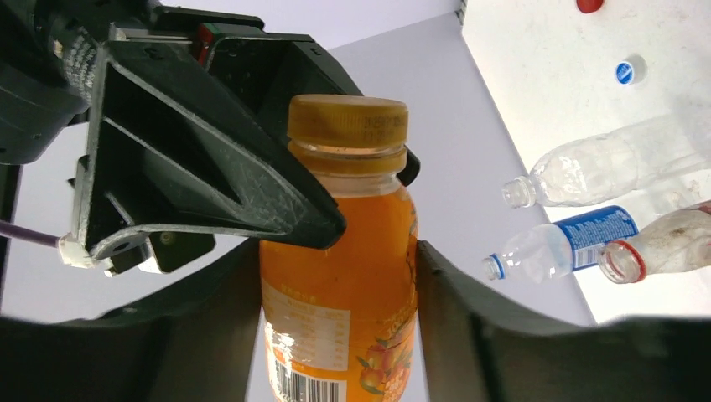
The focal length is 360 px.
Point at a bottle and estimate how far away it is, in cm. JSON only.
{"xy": [339, 296], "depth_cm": 11.0}
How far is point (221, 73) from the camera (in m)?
0.138
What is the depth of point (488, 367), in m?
0.064
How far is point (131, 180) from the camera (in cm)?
13.6
